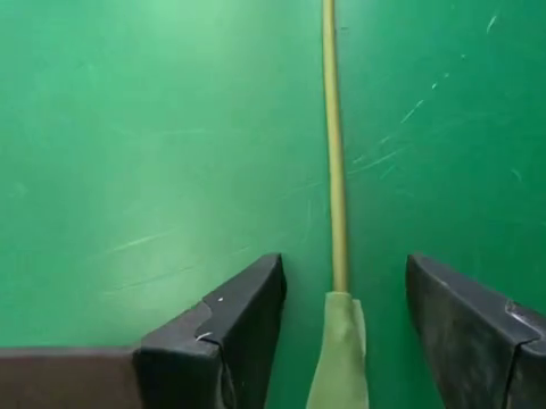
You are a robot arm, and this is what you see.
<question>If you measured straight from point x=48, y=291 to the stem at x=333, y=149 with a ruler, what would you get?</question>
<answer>9.0 centimeters.</answer>
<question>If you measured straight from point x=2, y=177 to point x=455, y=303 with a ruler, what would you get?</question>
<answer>12.7 centimeters.</answer>
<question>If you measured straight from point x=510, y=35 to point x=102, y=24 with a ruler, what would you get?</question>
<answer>14.1 centimeters.</answer>
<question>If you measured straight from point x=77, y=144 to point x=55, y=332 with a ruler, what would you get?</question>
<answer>5.4 centimeters.</answer>
